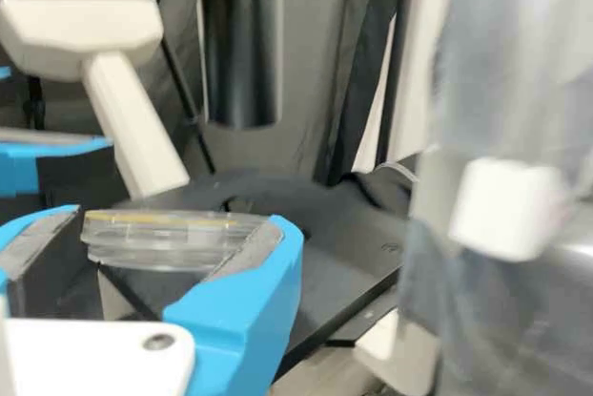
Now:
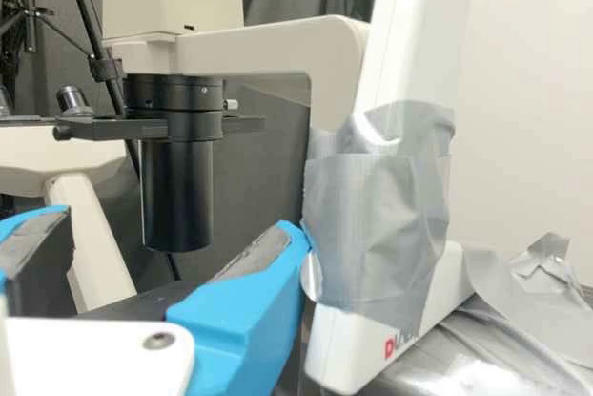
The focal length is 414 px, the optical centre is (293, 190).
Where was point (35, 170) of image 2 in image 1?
[70, 49]
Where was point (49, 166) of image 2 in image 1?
[84, 43]
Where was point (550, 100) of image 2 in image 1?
out of view
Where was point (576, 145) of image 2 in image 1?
out of view
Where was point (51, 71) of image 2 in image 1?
out of view
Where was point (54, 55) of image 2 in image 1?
out of view
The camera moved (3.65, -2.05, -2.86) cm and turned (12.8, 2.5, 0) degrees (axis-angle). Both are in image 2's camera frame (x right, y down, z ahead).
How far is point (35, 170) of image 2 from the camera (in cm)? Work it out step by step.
Match in image 1: (70, 49)
Lens distortion: small
With the camera's turn undone = (70, 49) rotated by (-12.8, -2.5, 0) degrees = (58, 144)
Disparity in y = 144 - 170 = -26 px
Pixels from centre = 144 - 190 = -46 px
Depth = (focal length * move down - pixels from centre * move ahead) / disparity = (414 * (-2.05) - (-46) * (-2.86)) / (-26) = (-848.7 - 131.56) / (-26) = -980.26 / (-26) = 37.7 cm
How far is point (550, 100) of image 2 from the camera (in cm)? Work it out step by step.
Match in image 1: out of view, so can't triangulate
Depth ≈ 82.3 cm
